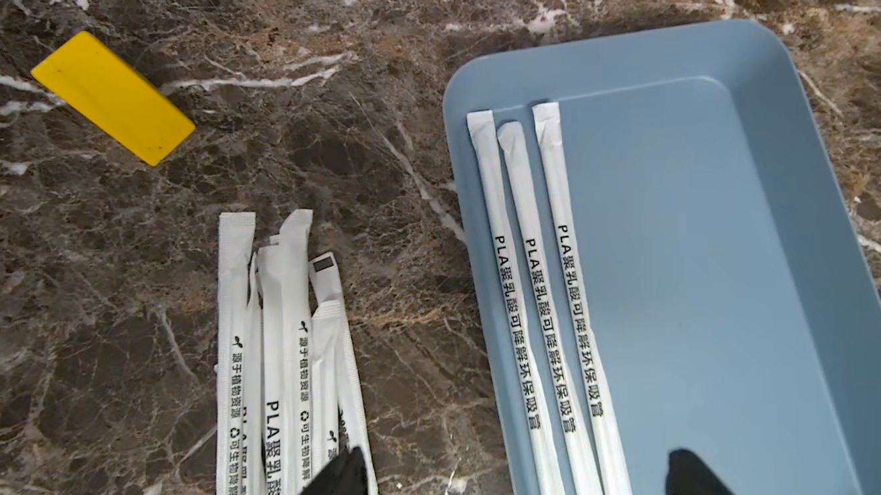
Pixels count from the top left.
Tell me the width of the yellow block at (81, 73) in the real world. 1.2 inches
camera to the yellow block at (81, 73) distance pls 8.1 inches
